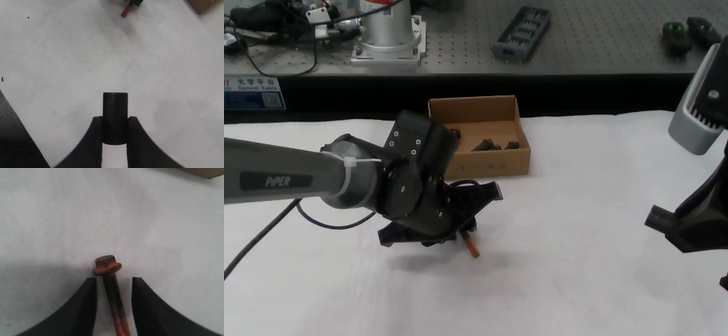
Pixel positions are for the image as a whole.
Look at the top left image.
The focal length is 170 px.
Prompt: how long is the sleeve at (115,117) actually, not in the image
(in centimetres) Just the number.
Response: 3.2

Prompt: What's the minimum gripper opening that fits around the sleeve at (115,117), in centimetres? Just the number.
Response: 1.7

